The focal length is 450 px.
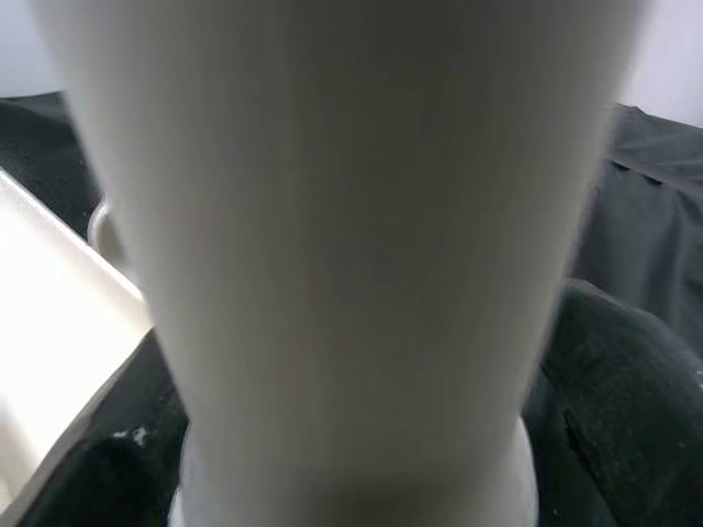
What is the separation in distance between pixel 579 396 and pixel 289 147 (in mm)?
57

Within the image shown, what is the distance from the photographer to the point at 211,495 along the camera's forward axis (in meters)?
0.07

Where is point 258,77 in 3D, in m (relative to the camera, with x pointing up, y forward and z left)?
(0.018, 0.044, 0.009)

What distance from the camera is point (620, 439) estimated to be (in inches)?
2.47

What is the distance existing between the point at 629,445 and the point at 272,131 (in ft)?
0.21

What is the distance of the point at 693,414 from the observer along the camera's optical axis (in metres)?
0.06

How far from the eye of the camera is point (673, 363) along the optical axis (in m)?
0.06

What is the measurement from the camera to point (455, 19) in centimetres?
4.1

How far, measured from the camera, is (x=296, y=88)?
0.04m

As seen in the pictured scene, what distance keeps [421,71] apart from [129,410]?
57mm

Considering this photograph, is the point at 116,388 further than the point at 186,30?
Yes

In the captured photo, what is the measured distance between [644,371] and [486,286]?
0.03 m

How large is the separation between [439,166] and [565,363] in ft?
0.14

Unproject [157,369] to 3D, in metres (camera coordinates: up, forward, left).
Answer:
(-0.017, 0.066, 0.029)

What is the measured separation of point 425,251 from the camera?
0.163ft

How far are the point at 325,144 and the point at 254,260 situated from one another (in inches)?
0.64

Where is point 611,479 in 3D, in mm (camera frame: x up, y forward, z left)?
(-32, 63, -37)

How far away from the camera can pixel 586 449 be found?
2.63 inches

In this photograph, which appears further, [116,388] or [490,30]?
[116,388]

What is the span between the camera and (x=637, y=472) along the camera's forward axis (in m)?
0.06
